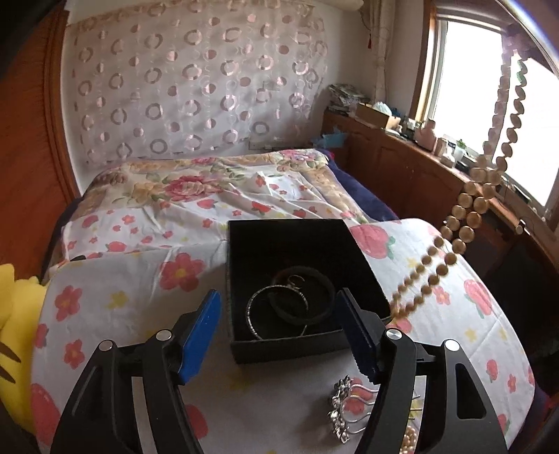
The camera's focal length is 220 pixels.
The surface at x=395, y=253 is at a depth of 29 centimeters.
The camera's distance to the surface at x=254, y=421 comes out to 12 centimeters.
The estimated depth of the surface at x=297, y=120 from the camera is 180 centimeters.
Measured point to point, the surface at x=197, y=221 and the surface at x=395, y=253 are 60 centimeters apart.
In this photo, of the surface at x=197, y=221 and the surface at x=367, y=62, the more distant one is the surface at x=367, y=62.
The surface at x=228, y=344 has a depth from the camera of 17 centimeters.
